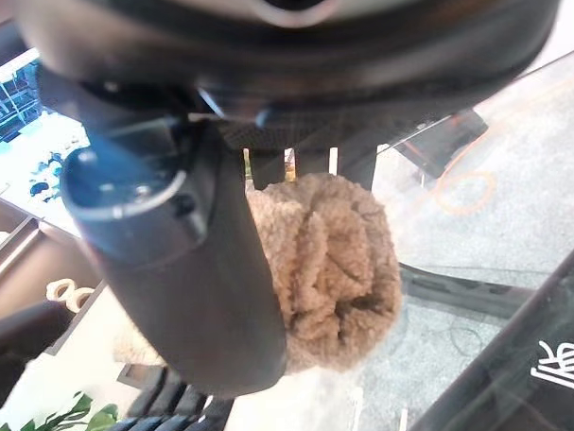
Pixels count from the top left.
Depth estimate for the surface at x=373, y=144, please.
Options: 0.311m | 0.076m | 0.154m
0.076m

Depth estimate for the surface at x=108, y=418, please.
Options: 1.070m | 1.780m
1.070m

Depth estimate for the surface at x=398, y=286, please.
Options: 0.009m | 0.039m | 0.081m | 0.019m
0.081m

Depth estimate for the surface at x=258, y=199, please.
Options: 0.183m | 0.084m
0.084m

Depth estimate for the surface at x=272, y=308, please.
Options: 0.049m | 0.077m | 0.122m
0.077m

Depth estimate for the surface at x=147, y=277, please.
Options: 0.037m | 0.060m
0.060m

